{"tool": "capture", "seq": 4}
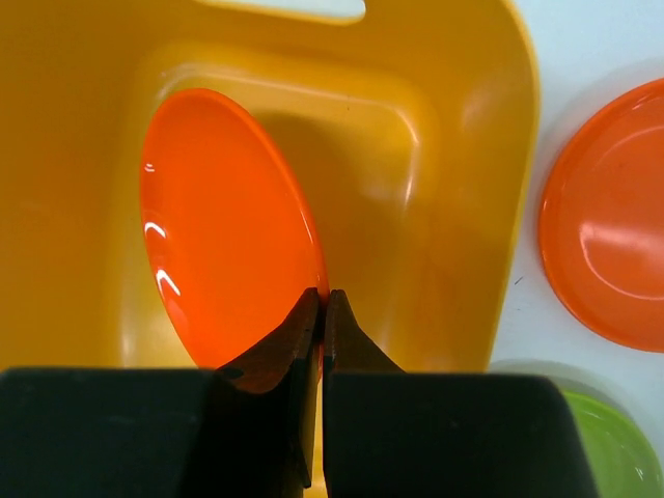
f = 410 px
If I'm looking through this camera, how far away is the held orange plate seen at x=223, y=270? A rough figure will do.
21cm
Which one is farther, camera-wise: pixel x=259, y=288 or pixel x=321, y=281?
pixel x=259, y=288
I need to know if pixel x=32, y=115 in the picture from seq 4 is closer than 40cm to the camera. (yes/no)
yes
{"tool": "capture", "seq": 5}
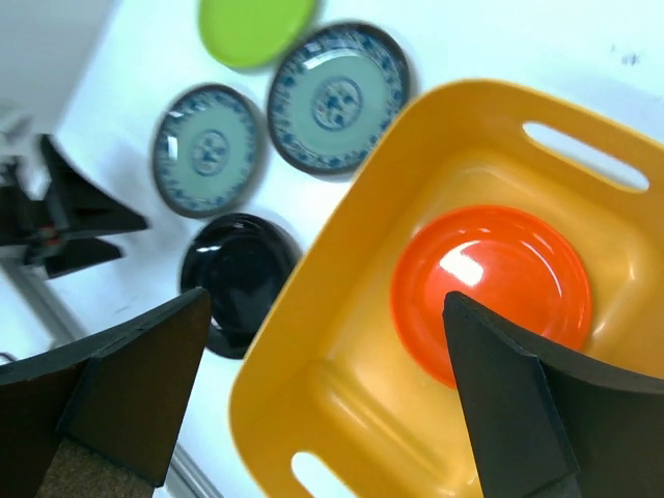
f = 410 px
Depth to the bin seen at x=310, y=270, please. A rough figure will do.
29cm
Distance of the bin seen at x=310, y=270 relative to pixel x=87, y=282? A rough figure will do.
40cm
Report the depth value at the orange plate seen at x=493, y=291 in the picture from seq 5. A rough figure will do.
33cm
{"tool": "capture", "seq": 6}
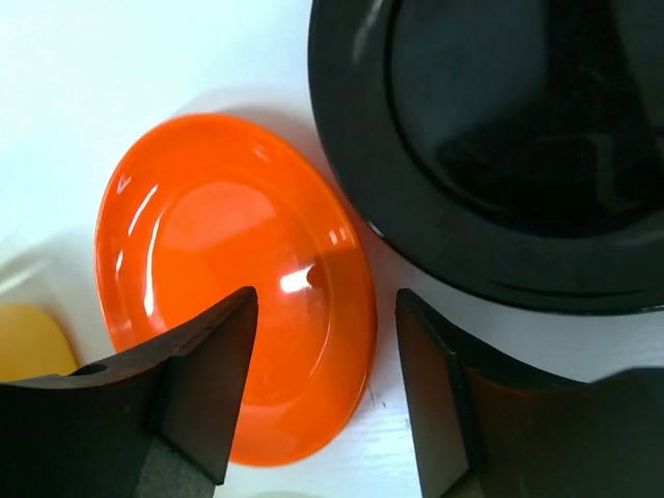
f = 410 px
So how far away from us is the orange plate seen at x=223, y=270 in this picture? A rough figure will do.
18cm
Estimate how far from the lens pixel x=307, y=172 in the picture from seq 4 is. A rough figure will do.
24cm
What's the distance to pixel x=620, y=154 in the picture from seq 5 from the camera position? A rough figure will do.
23cm
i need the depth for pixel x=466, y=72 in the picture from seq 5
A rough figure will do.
36cm
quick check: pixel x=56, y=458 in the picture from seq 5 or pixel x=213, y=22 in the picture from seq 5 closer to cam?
pixel x=56, y=458 in the picture from seq 5
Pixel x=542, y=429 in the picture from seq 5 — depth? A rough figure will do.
8cm
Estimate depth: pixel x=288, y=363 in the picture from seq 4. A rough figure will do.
8cm
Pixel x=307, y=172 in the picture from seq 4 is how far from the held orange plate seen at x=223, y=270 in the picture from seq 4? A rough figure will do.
8cm
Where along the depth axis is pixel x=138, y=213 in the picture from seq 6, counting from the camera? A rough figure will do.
19cm
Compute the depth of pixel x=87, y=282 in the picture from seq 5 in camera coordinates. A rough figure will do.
53cm
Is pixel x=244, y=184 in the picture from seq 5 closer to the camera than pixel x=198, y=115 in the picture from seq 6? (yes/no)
no
